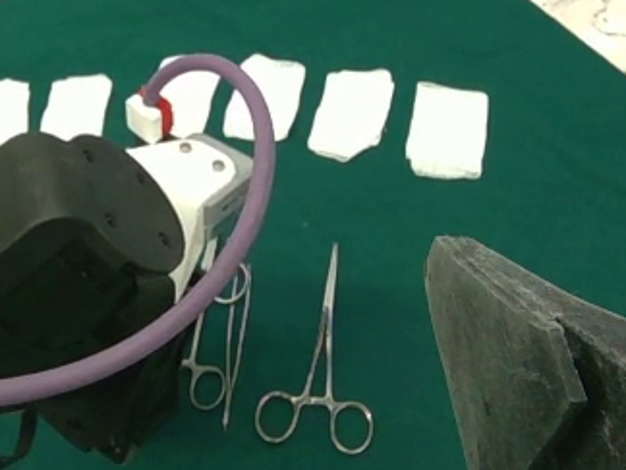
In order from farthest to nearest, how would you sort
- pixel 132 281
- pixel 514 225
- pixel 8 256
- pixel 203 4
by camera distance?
1. pixel 203 4
2. pixel 514 225
3. pixel 132 281
4. pixel 8 256

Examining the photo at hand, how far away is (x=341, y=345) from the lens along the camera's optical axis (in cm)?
45.9

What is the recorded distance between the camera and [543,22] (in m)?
0.555

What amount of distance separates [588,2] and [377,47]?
0.157 m

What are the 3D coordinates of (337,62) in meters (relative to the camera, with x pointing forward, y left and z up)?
(0.554, -0.017, 0.126)

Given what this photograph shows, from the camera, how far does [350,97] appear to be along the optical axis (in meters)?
0.536

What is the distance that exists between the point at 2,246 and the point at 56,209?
2.0 cm

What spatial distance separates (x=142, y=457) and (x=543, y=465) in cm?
37.2

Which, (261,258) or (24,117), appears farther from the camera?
(24,117)

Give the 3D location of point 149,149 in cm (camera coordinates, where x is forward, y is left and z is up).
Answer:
(32.4, 7.1, 3.7)

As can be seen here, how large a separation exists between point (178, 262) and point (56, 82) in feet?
1.208

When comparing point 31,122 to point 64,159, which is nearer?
point 64,159

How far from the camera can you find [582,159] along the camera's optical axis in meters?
0.500

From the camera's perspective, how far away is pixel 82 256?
232mm

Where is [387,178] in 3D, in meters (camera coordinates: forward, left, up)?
(0.506, -0.048, 0.037)

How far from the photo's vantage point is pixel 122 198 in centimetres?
24.9

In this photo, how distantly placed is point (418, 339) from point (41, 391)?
0.275 m

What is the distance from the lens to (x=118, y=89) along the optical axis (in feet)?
1.838

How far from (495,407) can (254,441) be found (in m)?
0.337

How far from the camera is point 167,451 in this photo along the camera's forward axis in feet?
1.442

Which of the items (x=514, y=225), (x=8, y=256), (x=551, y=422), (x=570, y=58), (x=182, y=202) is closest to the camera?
(x=551, y=422)

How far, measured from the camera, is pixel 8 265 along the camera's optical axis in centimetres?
22.2

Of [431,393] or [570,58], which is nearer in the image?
[431,393]
